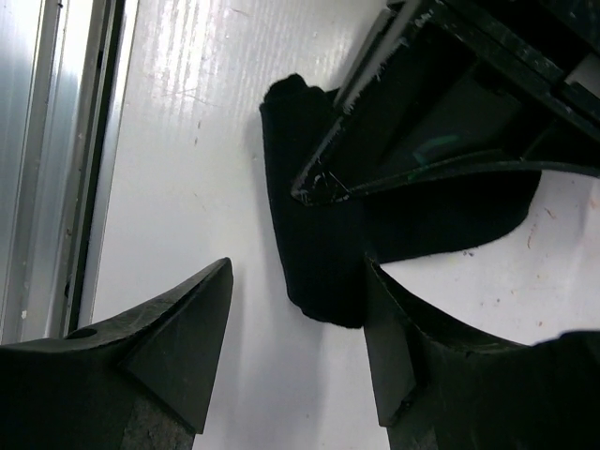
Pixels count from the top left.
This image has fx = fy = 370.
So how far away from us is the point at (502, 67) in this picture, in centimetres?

10.8 cm

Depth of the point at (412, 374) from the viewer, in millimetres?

73 mm

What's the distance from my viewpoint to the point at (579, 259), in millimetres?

208 mm

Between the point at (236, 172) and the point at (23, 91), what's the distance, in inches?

3.7 in

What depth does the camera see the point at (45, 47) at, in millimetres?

152 mm

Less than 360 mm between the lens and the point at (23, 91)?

yes

